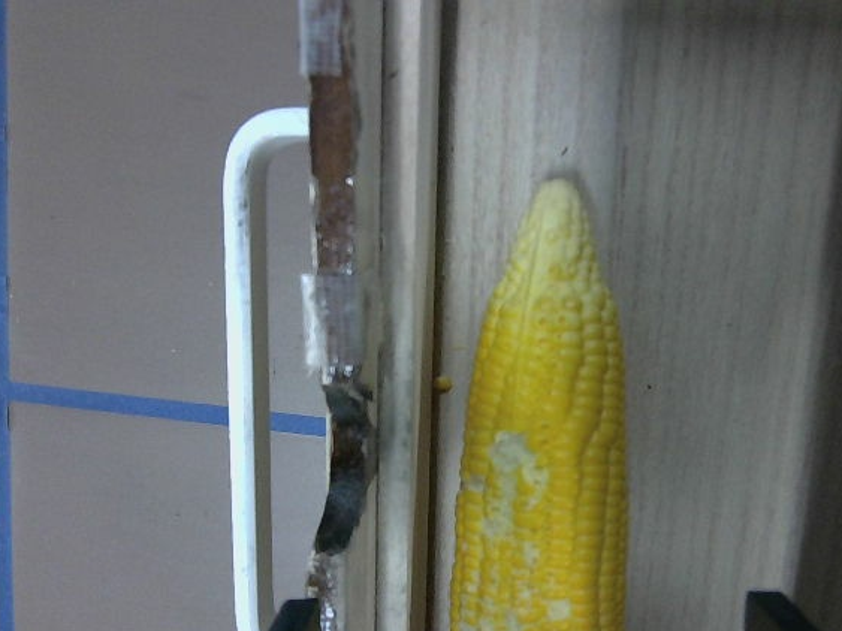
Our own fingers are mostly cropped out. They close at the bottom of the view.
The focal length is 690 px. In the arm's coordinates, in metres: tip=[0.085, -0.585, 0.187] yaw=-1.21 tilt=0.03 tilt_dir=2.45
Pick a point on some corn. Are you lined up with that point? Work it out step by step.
Corn: at (537, 589)
Where the gripper would land: (523, 568)
Error right in the picture ≈ 0.004 m
Error up in the picture ≈ -0.006 m
Picture right, in the arm's axes = (cos(yaw), sin(yaw)) = (cos(-1.21), sin(-1.21)) = (0.353, -0.936)
Picture up, in the arm's axes = (-sin(yaw), cos(yaw)) = (0.936, 0.353)
Move = error right × picture right + error up × picture up = 0.004 × (0.353, -0.936) + (-0.006) × (0.936, 0.353) = (-0.004, -0.006) m
Goal = tip + move = (0.085, -0.585) + (-0.004, -0.006) = (0.081, -0.591) m
Length of the move = √((-0.004)² + (-0.006)²) = 0.007 m
Lined up (within 0.02 m)? 0.007 < 0.02, so yes
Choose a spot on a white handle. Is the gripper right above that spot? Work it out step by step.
White handle: at (281, 127)
Where the gripper would land: (523, 568)
Error right in the picture ≈ -0.061 m
Error up in the picture ≈ 0.117 m
Picture right, in the arm's axes = (cos(yaw), sin(yaw)) = (cos(-1.21), sin(-1.21)) = (0.353, -0.936)
Picture up, in the arm's axes = (-sin(yaw), cos(yaw)) = (0.936, 0.353)
Move = error right × picture right + error up × picture up = -0.061 × (0.353, -0.936) + 0.117 × (0.936, 0.353) = (0.088, 0.098) m
Goal = tip + move = (0.085, -0.585) + (0.088, 0.098) = (0.173, -0.487) m
Length of the move = √(0.088² + 0.098²) = 0.132 m
Lined up (within 0.02 m)? 0.132 ≥ 0.02, so no
